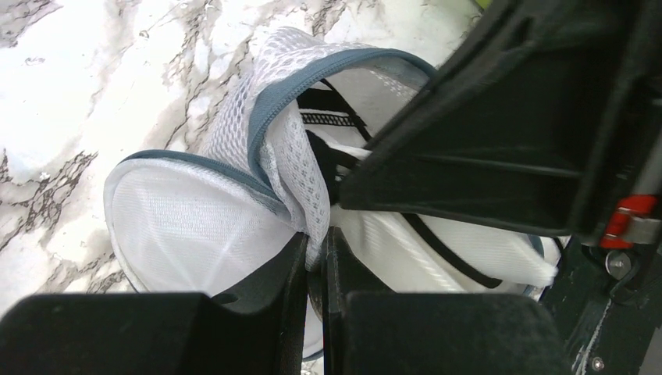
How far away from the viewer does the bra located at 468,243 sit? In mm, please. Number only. 135
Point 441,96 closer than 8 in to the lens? Yes.
